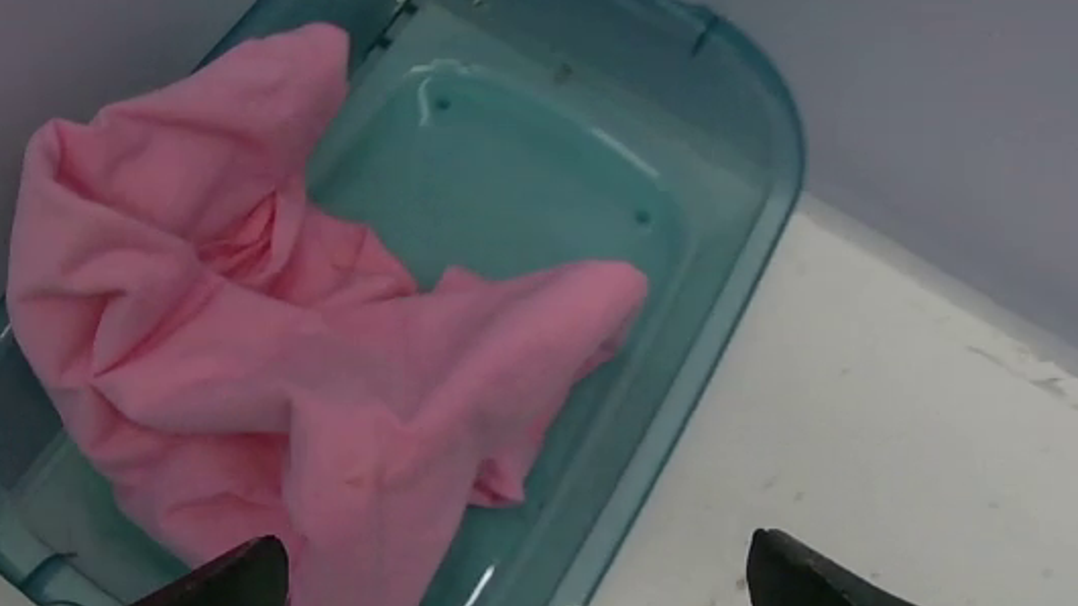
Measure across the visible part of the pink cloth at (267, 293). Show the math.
True span ≈ 22.3 cm
Edges: (73, 125), (510, 503)
Apparent span = √((510 − 73)² + (503 − 125)²) = 578 px
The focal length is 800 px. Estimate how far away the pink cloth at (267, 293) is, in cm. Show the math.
Depth = focal length × true span / apparent span = 800 × 22.3 / 578 = 30.9 cm
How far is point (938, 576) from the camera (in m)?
0.407
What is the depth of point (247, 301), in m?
0.336
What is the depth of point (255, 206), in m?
0.366
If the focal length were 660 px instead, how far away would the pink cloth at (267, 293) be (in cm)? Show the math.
Depth = focal length × true span / apparent span = 660 × 22.3 / 578 = 25.5 cm
